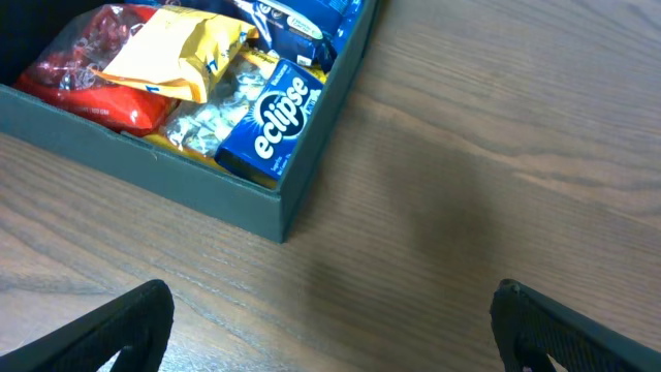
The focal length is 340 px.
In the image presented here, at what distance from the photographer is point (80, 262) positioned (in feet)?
0.640

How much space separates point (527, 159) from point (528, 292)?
22.0 centimetres

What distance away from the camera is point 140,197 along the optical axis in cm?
21.5

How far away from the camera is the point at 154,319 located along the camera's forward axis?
8.6cm

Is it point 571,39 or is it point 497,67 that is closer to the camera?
point 497,67

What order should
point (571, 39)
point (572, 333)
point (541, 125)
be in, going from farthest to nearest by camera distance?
1. point (571, 39)
2. point (541, 125)
3. point (572, 333)

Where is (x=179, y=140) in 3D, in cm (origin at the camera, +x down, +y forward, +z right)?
(-2.6, 19.8, -8.8)

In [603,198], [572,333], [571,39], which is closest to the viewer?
[572,333]

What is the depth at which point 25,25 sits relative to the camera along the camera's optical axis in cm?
20.3

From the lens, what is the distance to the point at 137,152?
155 mm

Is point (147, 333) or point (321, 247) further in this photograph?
point (321, 247)

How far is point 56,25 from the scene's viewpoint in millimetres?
219

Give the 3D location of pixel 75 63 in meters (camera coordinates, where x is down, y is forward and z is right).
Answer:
(-0.073, 0.201, -0.152)

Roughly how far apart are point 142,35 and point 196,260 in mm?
132

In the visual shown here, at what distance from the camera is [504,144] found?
270 millimetres

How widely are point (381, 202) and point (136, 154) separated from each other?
0.152m

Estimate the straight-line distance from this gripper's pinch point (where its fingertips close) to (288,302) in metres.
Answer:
0.113

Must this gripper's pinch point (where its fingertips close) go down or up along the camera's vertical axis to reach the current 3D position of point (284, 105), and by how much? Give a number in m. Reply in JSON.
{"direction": "up", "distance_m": 0.079}

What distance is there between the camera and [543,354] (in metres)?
0.081

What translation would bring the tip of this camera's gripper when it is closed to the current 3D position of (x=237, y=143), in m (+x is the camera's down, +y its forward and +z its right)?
(-0.056, 0.073, -0.045)

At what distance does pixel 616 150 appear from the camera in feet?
0.924

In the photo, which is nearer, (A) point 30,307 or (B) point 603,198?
(A) point 30,307

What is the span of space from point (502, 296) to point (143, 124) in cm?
18.7

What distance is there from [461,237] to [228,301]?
0.517ft

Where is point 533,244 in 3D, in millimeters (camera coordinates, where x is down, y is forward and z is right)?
(42, 235, 146)

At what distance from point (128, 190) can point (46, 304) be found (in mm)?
75

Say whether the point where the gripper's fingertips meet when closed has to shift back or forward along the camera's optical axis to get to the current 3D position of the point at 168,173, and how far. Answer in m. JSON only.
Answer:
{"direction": "forward", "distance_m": 0.070}
